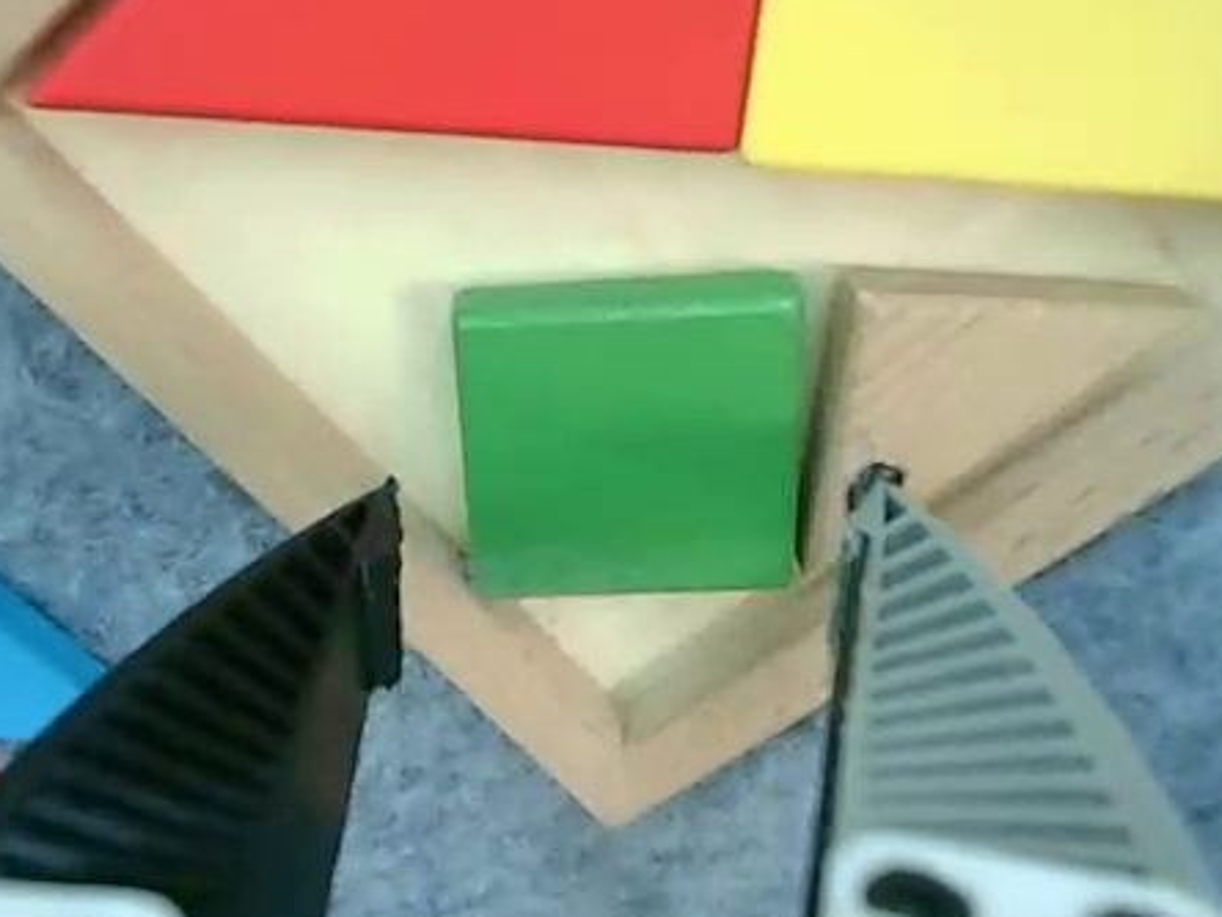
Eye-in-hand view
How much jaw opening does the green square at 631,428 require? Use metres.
Around 0.035 metres, I'd say.
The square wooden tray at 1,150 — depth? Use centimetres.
Roughly 12.2 centimetres.
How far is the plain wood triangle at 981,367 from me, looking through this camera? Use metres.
Estimated at 0.128 metres.
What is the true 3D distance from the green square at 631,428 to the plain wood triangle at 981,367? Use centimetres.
Around 3.6 centimetres, point to point.
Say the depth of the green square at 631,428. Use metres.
About 0.131 metres from the camera.
